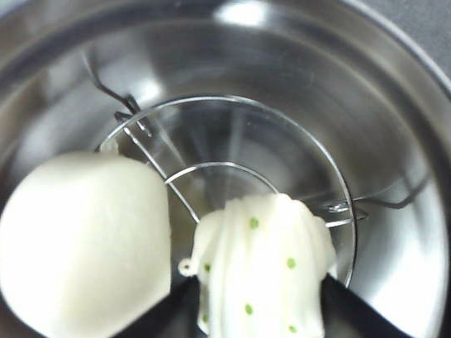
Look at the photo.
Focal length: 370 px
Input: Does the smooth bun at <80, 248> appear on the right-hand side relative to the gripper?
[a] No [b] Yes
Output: a
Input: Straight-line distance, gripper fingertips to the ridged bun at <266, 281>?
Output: 1.5 cm
